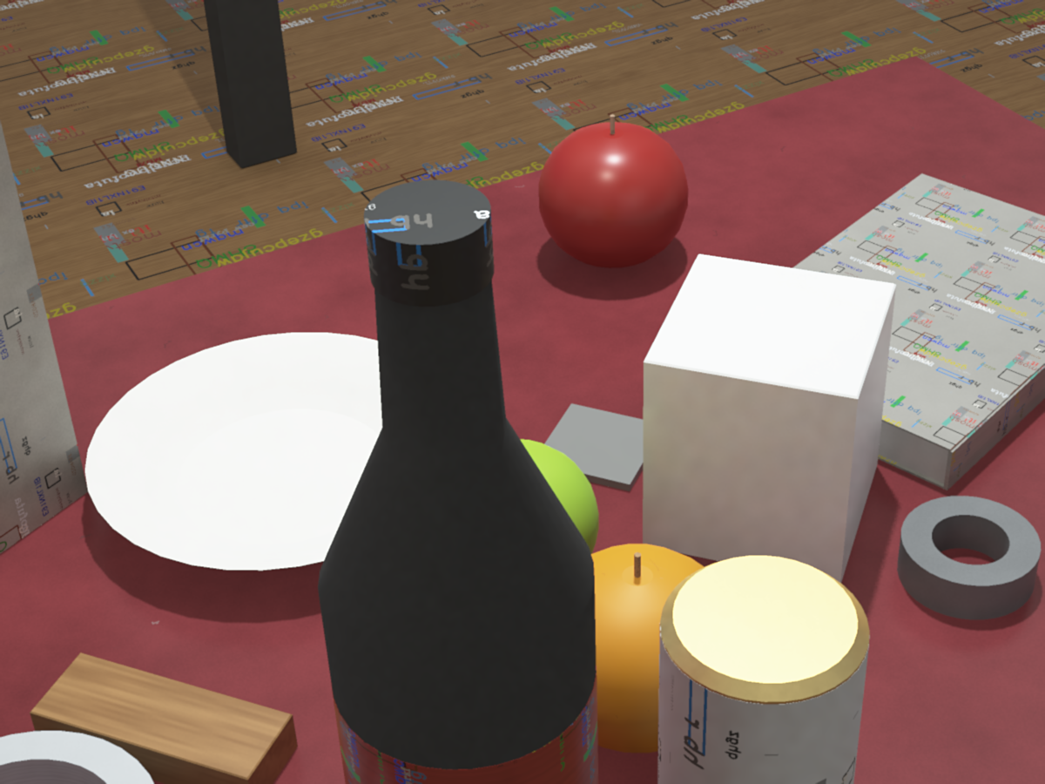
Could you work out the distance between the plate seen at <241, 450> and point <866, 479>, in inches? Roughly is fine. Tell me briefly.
Looks like 11 in.
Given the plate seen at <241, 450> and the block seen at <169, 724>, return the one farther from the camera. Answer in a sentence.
I'd go with the plate.
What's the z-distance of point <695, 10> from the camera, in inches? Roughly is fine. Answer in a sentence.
It's roughly 119 in from the lens.
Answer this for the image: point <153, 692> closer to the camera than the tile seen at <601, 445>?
yes
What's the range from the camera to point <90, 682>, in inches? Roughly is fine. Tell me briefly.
27 in from the camera.
